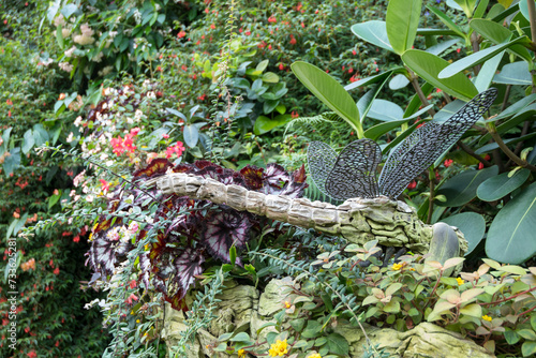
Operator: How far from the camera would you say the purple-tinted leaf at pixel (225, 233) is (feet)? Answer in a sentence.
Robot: The depth is 6 feet.
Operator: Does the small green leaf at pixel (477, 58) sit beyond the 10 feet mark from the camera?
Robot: nope
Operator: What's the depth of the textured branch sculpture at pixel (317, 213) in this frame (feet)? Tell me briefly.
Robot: Estimated at 5 feet.
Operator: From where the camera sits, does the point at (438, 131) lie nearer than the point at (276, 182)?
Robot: yep
